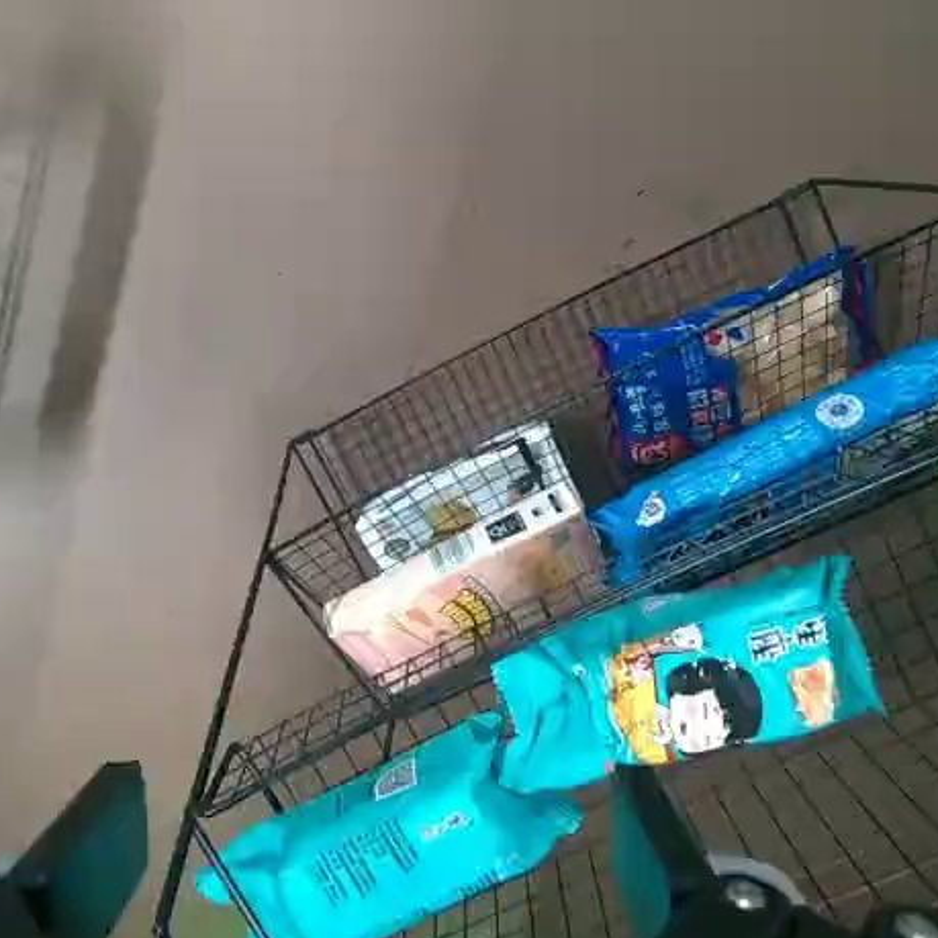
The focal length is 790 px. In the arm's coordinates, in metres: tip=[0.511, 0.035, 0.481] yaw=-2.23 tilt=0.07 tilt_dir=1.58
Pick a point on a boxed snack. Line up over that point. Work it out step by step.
Boxed snack: at (458, 552)
Going straight down, the gripper lands at: (449, 477)
Offset right in the picture: about 0.009 m
Offset up in the picture: about -0.021 m
Picture right, in the arm's axes = (cos(yaw), sin(yaw)) = (cos(-2.23), sin(-2.23)) = (-0.612, -0.790)
Picture up, in the arm's axes = (-sin(yaw), cos(yaw)) = (0.790, -0.612)
Move = offset right * picture right + offset up * picture up = 0.009 * (-0.612, -0.790) + (-0.021) * (0.790, -0.612) = (-0.022, 0.006) m
New position = tip + move = (0.511, 0.035) + (-0.022, 0.006) = (0.489, 0.041) m
Length of the move = sqrt((-0.022)^2 + 0.006^2) = 0.023 m
Lined up before the move (within 0.02 m)? 0.023 >= 0.02, so no
